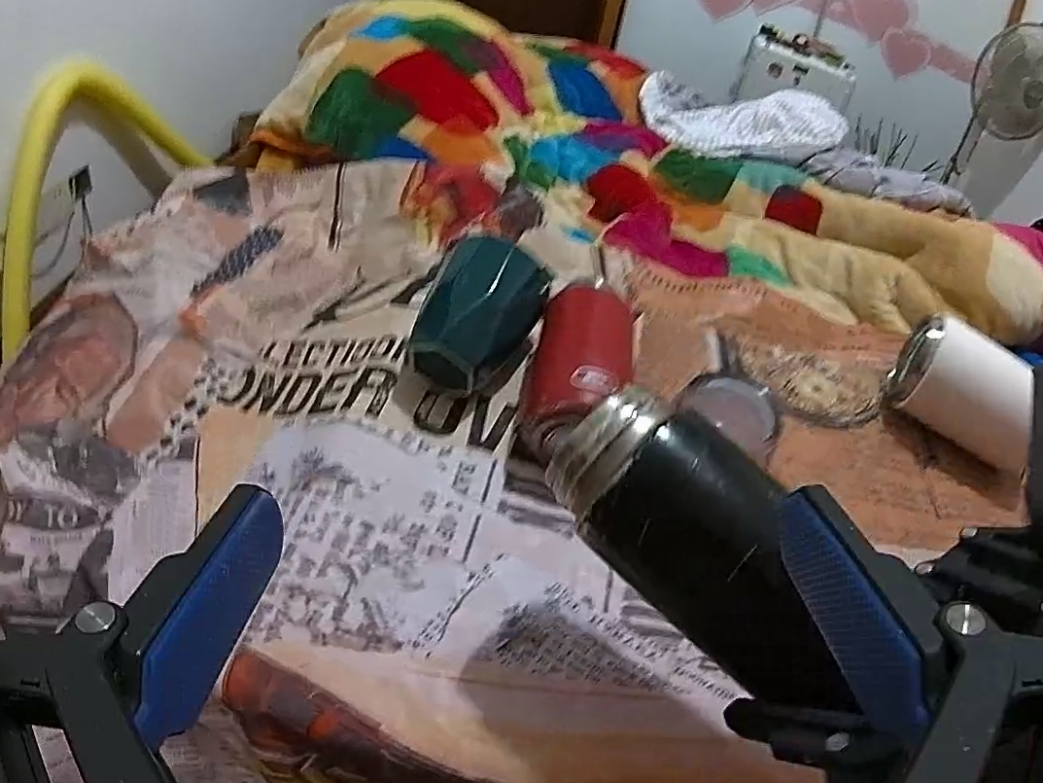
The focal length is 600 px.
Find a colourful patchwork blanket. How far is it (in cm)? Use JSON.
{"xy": [530, 103], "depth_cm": 94.0}
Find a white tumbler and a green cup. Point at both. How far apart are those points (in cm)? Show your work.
White tumbler: at (967, 390), depth ≈ 34.7 cm
Green cup: at (476, 312), depth ≈ 34.5 cm
Gap in the image plane ≈ 35.3 cm
Depth gap = 34.7 - 34.5 = 0.2 cm
Straight-line distance = sqrt(gap in the image plane^2 + depth gap^2) = sqrt(35.3^2 + 0.2^2) = 35.3 cm
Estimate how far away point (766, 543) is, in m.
0.15
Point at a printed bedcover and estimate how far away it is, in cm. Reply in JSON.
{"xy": [335, 473], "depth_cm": 31.0}
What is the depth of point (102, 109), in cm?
100.7
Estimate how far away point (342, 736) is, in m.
0.20
